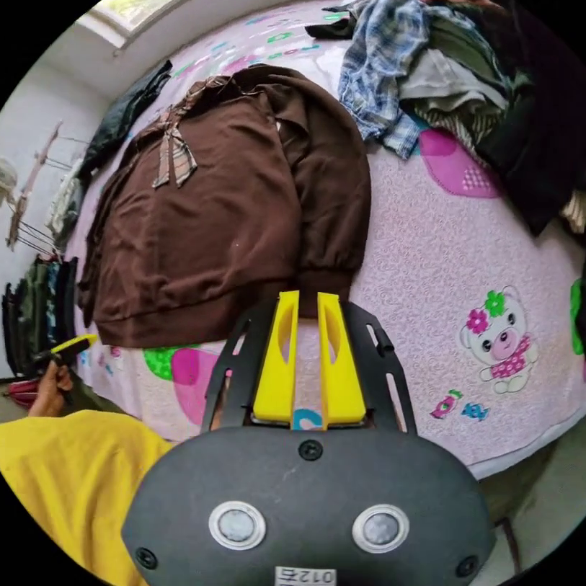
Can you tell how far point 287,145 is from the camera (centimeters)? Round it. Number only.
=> 29
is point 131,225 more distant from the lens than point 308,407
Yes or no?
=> Yes.
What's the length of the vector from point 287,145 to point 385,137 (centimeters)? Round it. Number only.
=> 16
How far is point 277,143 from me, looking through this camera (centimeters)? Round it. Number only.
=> 29
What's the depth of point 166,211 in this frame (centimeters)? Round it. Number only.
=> 35
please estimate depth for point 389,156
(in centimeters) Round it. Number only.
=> 25
